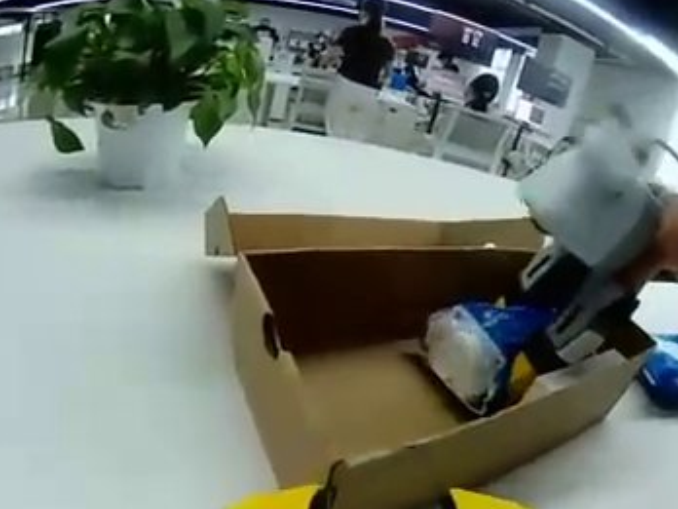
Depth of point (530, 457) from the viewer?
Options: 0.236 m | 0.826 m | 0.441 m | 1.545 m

0.236 m

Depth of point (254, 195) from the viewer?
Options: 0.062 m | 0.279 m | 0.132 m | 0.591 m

0.591 m

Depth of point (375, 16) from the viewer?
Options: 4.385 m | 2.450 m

2.450 m

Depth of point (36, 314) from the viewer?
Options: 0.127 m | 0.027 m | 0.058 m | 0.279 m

0.279 m

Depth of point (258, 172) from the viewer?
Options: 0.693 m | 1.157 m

0.693 m

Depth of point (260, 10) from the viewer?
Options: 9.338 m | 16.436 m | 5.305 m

5.305 m

